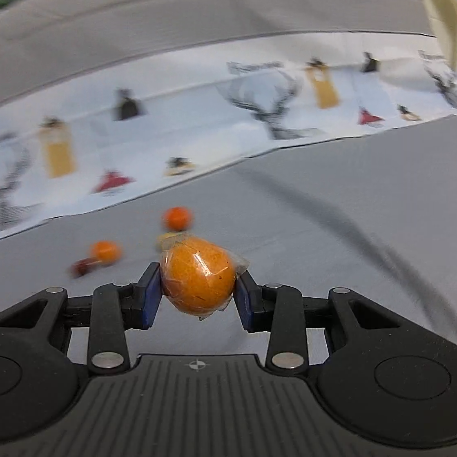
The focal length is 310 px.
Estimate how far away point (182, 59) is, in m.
0.598
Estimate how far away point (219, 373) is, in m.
0.054
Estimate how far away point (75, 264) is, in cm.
41.6
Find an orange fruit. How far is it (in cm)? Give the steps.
Location: (177, 218)
Edges: (163, 218), (192, 218)
Size in the image = 192 - 163 = 29 px
Real size: about 4.4 cm
Distance = focal length * real size / size in the image = 310 * 4.4 / 29 = 47.0 cm
